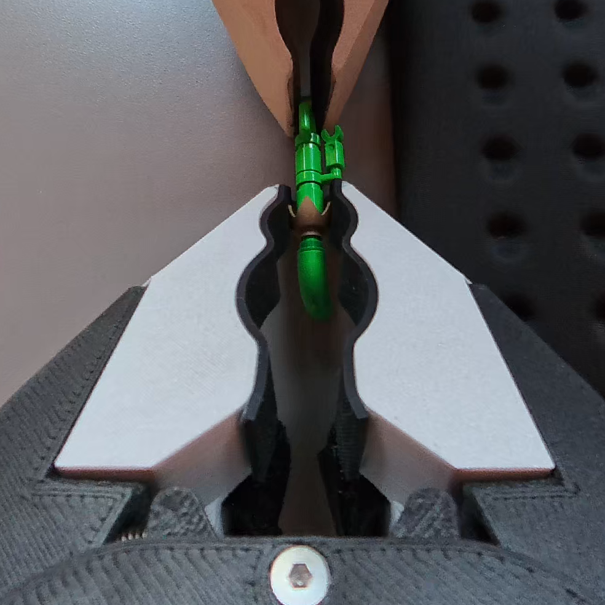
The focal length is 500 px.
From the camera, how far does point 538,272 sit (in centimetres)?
12.4

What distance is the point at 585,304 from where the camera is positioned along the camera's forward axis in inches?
4.80

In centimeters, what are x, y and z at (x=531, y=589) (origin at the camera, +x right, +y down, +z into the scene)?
(2.3, 2.8, 5.3)

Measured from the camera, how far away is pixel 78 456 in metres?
0.07

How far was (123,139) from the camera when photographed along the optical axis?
0.16m

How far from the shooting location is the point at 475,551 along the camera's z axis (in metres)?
0.06

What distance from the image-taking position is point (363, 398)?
75 mm

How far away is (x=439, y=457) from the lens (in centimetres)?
6.8

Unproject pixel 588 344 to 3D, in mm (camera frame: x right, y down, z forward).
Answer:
(70, 9, 121)

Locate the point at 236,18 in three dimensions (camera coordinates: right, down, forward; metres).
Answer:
(-0.017, -0.075, 0.120)

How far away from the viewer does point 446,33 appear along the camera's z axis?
13.2 cm

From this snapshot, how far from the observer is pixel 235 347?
0.08 meters
